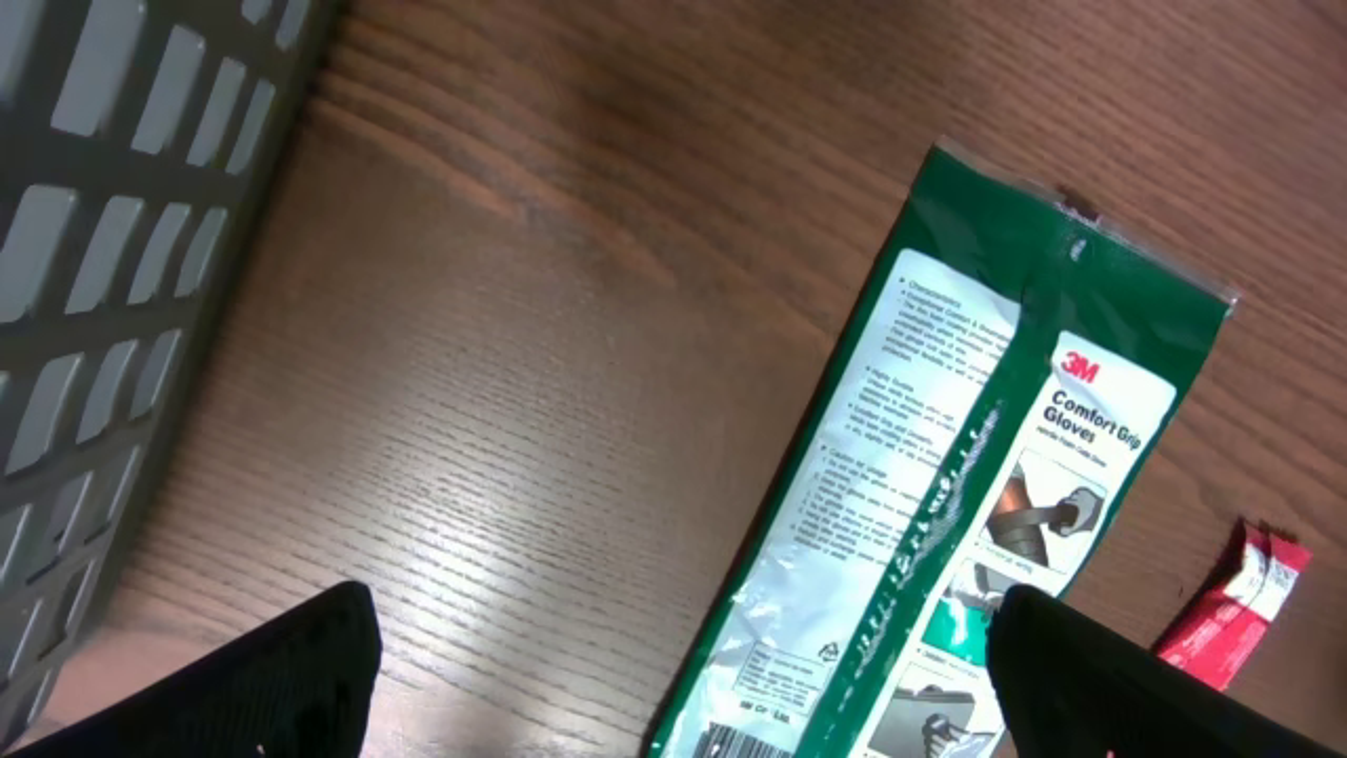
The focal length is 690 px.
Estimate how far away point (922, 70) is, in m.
0.251
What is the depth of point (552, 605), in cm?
26.4
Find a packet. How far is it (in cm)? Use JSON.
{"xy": [1026, 340], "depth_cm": 25.5}
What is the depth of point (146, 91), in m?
0.134
